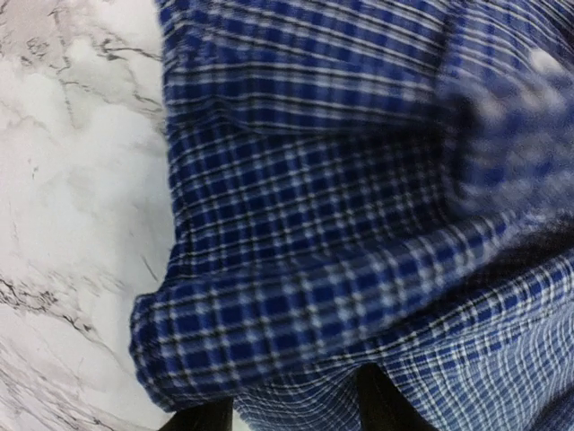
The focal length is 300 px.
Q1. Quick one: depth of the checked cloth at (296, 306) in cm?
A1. 6.7 cm

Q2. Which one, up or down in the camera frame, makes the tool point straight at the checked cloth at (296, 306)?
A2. up

